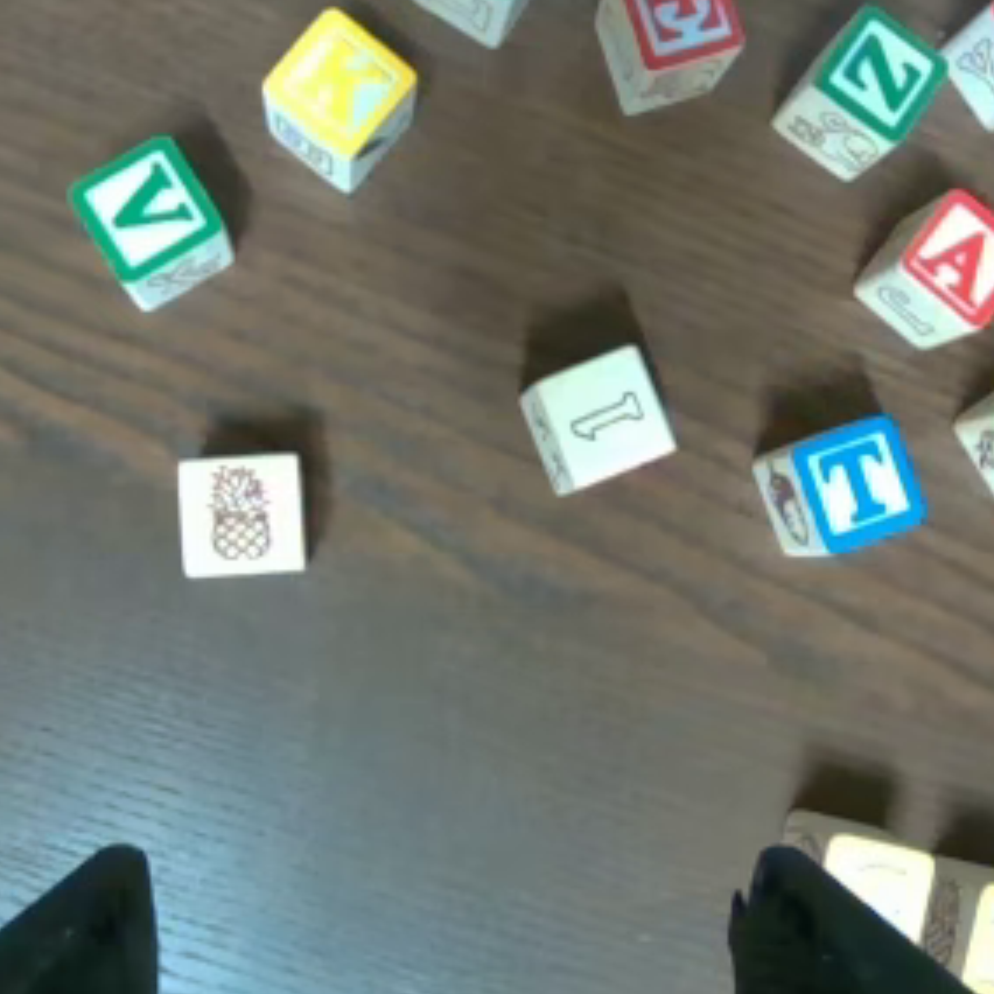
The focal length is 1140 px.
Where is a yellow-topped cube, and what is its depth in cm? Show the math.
Location: (341, 85)
Endpoints: (289, 57), (391, 142)
Span in the image = sqrt((391 - 289)^2 + (142 - 57)^2) = 133 px
Actual span ≈ 3.4 cm
Depth = focal length * actual span / span in the image = 1140 * 3.4 / 133 = 29.1 cm
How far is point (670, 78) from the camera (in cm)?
31.3
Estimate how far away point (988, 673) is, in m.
0.34
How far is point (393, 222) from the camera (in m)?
0.33
